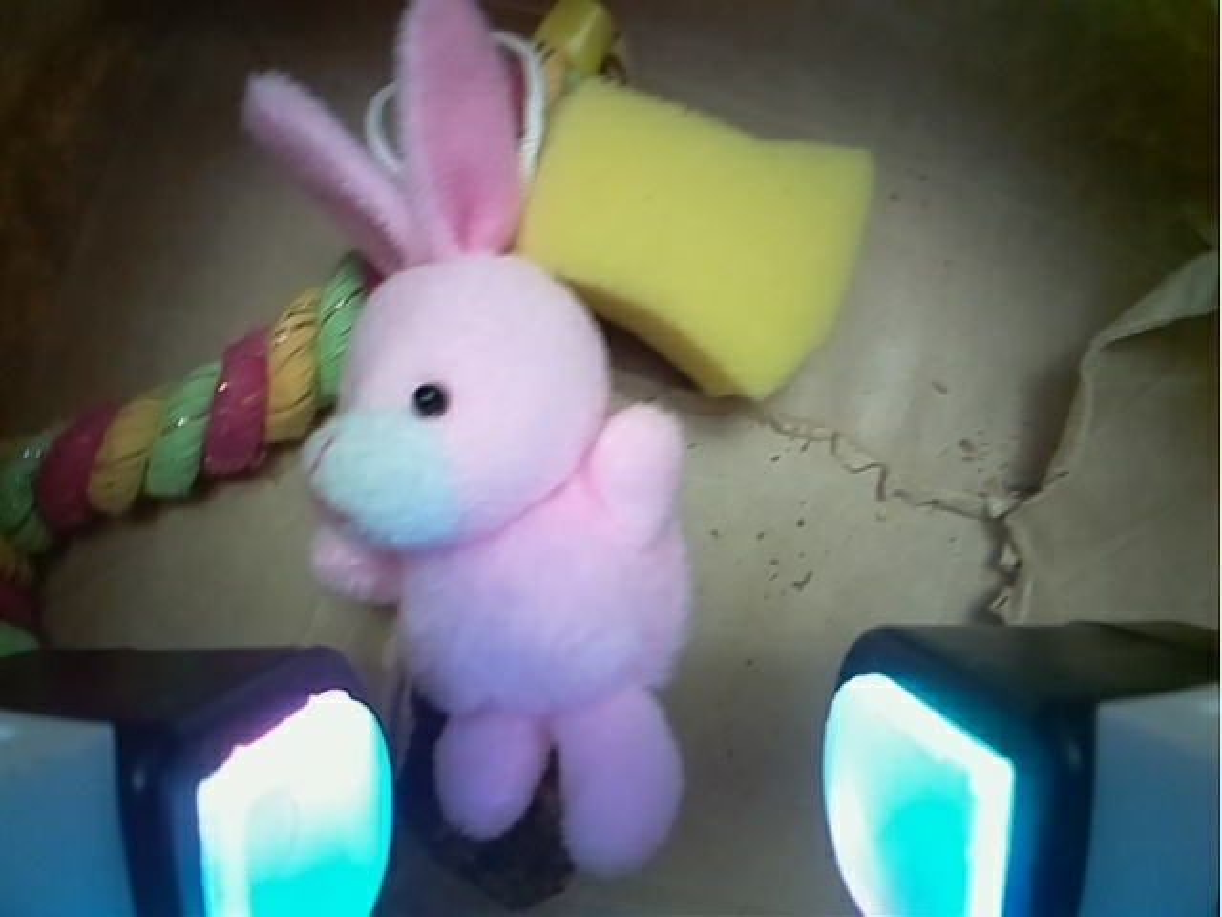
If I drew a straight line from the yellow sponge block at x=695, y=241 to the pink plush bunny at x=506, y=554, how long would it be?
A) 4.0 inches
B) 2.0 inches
B) 2.0 inches
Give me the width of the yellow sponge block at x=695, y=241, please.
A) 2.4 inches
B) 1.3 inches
B) 1.3 inches
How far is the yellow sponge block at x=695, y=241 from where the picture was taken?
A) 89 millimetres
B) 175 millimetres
A) 89 millimetres
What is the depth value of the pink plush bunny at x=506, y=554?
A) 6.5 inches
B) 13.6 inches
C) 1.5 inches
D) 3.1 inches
D) 3.1 inches
